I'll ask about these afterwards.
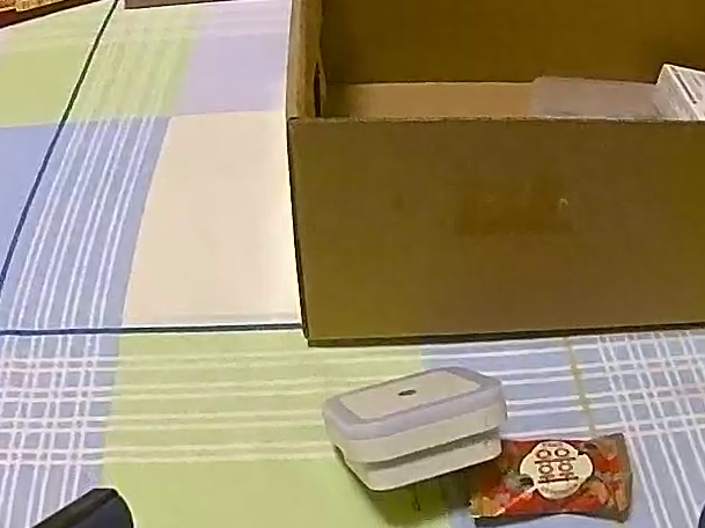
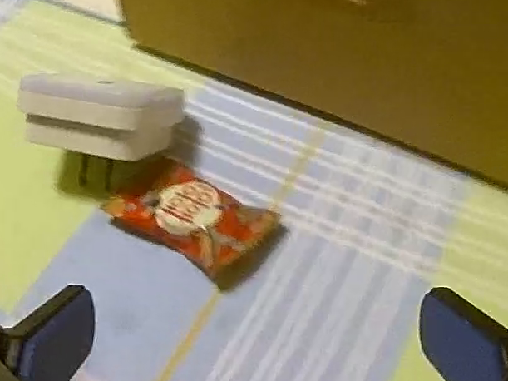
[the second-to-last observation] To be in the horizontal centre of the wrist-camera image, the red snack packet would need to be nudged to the left.
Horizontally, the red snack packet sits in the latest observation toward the left.
